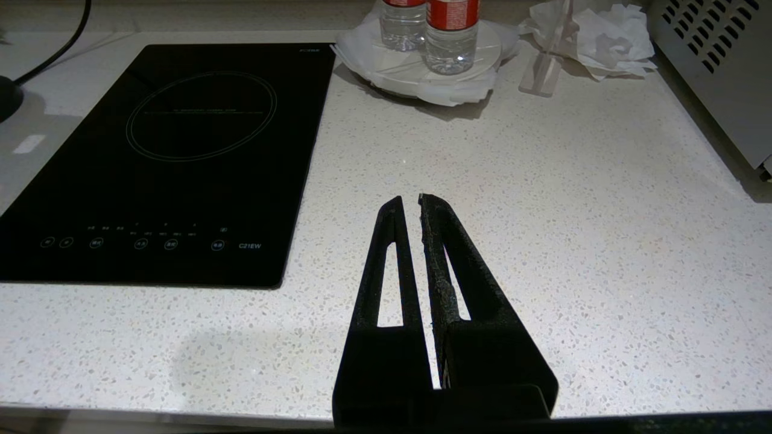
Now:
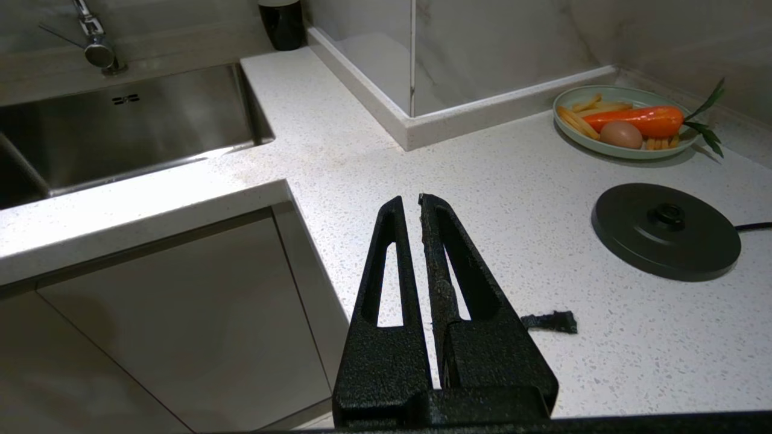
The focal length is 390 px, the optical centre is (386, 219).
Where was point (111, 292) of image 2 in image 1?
out of view
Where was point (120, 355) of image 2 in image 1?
out of view
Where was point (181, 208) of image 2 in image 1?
out of view
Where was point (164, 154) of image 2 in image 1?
out of view
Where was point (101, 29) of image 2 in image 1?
out of view
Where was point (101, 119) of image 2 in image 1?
out of view
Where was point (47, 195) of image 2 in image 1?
out of view
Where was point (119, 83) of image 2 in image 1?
out of view
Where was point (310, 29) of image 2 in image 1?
out of view
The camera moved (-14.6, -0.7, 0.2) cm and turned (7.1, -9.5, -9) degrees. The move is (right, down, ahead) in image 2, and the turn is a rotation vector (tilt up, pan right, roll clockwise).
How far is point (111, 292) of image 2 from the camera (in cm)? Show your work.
Match in image 1: out of view, so can't triangulate
Depth ≈ 54.0 cm
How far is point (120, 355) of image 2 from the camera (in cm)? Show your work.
Match in image 1: out of view, so can't triangulate
Depth ≈ 62.3 cm
